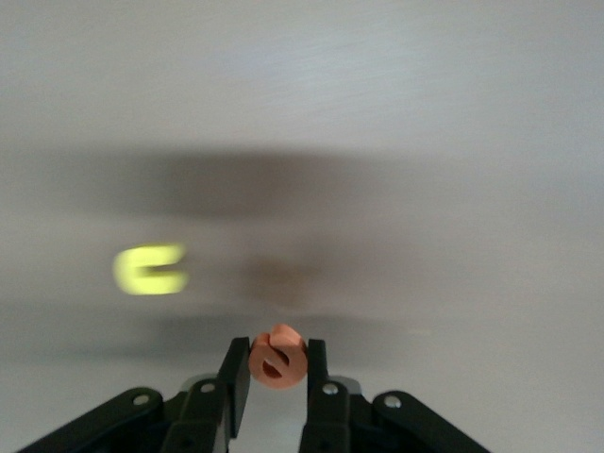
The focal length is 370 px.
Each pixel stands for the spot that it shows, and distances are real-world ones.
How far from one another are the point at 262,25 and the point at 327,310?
0.133 meters

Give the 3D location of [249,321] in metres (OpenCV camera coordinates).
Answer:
(-0.028, 0.047, 0.186)

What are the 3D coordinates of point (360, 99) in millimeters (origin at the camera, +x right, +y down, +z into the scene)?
(25, -56, 158)

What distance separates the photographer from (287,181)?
0.167 metres

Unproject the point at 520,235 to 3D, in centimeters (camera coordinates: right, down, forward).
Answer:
(10.5, 0.4, 17.5)

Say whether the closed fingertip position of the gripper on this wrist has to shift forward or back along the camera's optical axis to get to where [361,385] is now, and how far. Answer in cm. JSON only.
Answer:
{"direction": "forward", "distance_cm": 3.3}

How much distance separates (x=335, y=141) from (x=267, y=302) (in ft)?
0.279

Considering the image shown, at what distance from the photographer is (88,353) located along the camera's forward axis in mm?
189

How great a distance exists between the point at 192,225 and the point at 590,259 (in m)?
0.195

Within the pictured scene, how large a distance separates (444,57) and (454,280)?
104 mm

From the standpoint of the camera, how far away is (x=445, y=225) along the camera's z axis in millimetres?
174

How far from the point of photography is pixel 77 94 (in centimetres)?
15.6

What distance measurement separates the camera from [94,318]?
0.184m

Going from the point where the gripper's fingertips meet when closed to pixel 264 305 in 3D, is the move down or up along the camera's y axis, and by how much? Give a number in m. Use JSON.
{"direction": "up", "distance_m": 0.021}

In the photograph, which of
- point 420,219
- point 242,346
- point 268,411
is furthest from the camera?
point 268,411

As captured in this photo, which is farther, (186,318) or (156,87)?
(186,318)

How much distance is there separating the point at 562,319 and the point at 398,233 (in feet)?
0.329

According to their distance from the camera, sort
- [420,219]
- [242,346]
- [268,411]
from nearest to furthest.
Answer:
[242,346] < [420,219] < [268,411]

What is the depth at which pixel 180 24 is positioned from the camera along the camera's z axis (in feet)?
0.490

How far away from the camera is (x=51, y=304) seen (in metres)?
0.182

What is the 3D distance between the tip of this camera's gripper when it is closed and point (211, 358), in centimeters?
4.7

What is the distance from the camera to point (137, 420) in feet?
0.333

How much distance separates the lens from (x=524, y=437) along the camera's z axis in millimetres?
207

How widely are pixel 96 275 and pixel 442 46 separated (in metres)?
0.190

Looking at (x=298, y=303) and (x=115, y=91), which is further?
(x=298, y=303)

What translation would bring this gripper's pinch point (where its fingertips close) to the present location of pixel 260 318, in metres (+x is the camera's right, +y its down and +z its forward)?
(-0.011, -0.014, 0.021)

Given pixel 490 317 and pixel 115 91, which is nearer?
pixel 115 91
